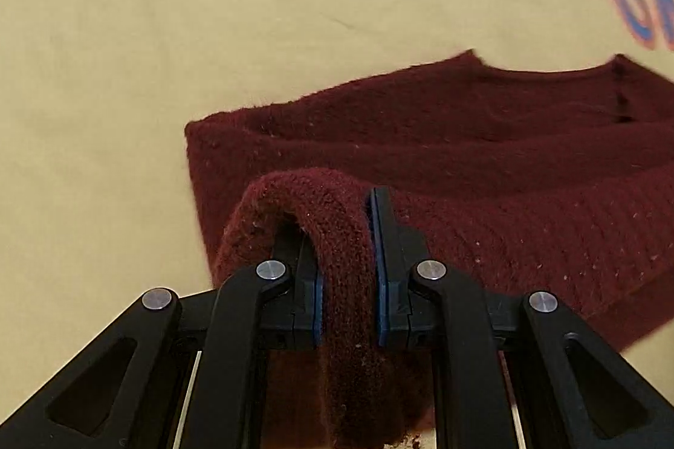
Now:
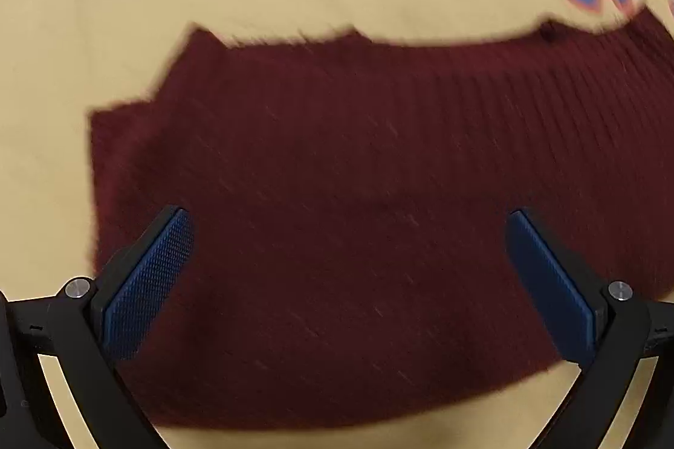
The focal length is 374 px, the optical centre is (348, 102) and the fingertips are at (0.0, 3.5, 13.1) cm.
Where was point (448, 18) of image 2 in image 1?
[537, 40]
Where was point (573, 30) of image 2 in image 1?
[637, 67]
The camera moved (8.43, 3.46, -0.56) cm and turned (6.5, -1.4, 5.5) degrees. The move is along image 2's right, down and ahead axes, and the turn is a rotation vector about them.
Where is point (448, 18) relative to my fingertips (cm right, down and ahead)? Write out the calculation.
Match in image 1: (537, 40)
Lens distortion: too large to triangulate
Depth by eye ≈ 29.1 cm
Right of the camera ≈ 8.2 cm
Down from the camera ≈ -6.8 cm
Offset = (right, down, depth) − fingertips = (8.2, -6.8, 29.1) − (0.0, 3.5, 13.1) = (8.2, -10.3, 16.0) cm
Between the fingers? no
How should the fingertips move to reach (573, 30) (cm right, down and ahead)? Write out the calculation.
Match in image 1: (637, 67)
Lens distortion: too large to triangulate
Depth by eye ≈ 27.8 cm
Right of the camera ≈ 19.6 cm
Down from the camera ≈ -6.2 cm
Offset = (right, down, depth) − fingertips = (19.6, -6.2, 27.8) − (0.0, 3.5, 13.1) = (19.6, -9.7, 14.7) cm
Between the fingers? no
